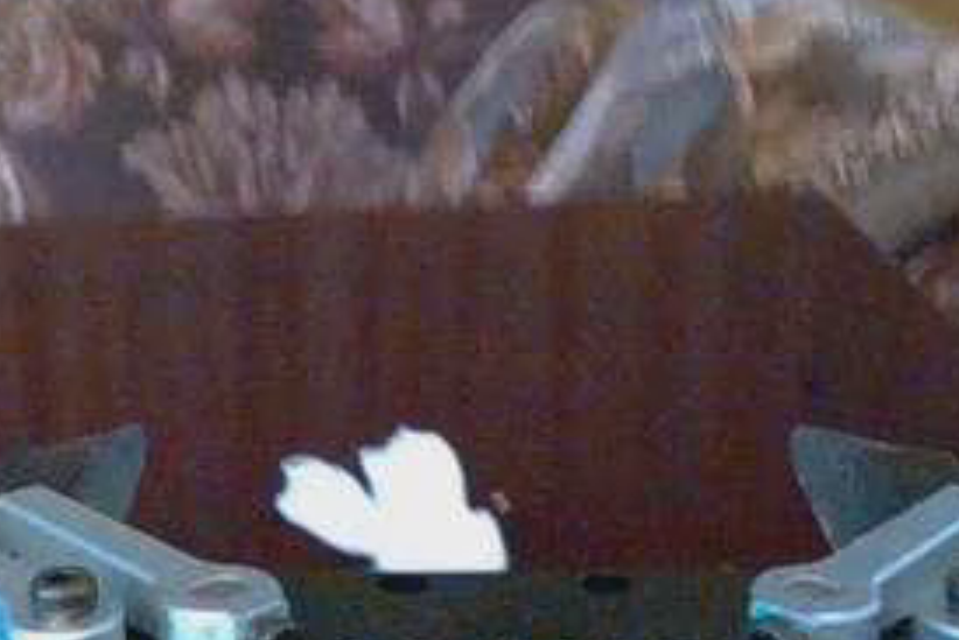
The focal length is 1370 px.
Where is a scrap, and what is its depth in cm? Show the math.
Location: (393, 501)
Edges: (278, 501), (470, 501)
Apparent size = 470 - 278 = 192 px
Physical size ≈ 5.3 cm
Distance from the camera = focal length · physical size / apparent size = 1370 · 5.3 / 192 = 37.8 cm
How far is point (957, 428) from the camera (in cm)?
43.0
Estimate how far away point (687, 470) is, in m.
0.405
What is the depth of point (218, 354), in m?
0.466
